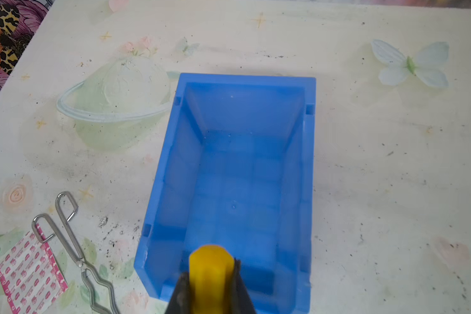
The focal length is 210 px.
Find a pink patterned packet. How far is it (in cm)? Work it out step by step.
Location: (28, 272)
Opposite edges: (14, 246), (43, 311)
Apparent size = √((43 − 14)² + (311 − 246)²) = 71 px
True size ≈ 11.5 cm
Depth = focal length × true size / apparent size = 210 × 11.5 / 71 = 34.0 cm
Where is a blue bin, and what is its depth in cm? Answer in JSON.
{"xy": [231, 195], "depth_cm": 31.1}
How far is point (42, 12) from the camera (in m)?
0.586
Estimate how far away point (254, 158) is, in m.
0.321
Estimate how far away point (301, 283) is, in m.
0.169
